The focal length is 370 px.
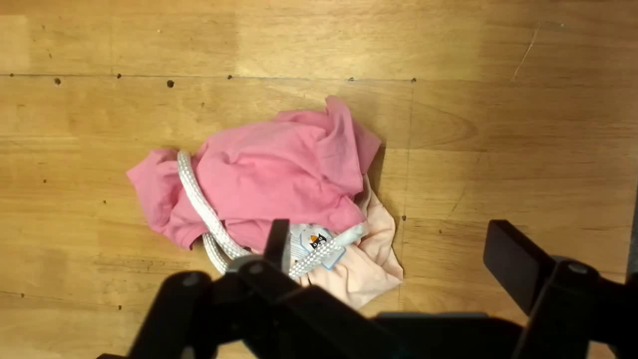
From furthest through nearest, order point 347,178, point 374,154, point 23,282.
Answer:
point 23,282, point 374,154, point 347,178

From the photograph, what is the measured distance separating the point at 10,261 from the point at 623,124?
30.54 inches

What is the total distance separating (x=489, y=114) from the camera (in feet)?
1.28

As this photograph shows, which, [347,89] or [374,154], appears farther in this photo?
[347,89]

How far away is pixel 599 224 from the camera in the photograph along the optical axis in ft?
1.26

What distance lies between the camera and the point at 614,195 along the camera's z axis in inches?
14.91

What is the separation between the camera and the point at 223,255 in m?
0.44

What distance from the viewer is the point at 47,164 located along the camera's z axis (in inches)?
19.30

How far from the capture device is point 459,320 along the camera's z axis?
0.10m

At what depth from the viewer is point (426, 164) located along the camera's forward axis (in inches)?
16.05

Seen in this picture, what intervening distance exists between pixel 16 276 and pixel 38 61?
30.0cm

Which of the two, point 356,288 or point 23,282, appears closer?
point 356,288

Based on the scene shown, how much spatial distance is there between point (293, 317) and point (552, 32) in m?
0.42

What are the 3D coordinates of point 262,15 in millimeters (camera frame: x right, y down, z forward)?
(-67, -192, 422)

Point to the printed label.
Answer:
[317,242]

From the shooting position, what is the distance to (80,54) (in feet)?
1.53

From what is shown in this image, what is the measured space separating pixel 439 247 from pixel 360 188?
6.01 inches

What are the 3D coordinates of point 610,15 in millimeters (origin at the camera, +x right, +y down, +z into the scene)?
(287, -164, 362)
